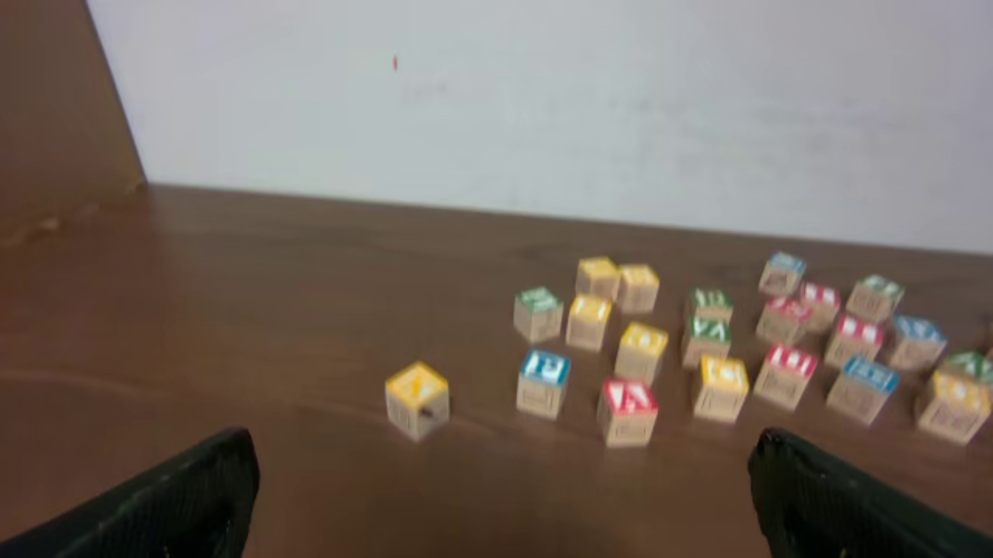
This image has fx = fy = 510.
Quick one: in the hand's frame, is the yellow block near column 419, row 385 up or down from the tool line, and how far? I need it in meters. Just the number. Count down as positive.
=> 0.130
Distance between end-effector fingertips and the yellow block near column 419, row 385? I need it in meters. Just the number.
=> 0.235
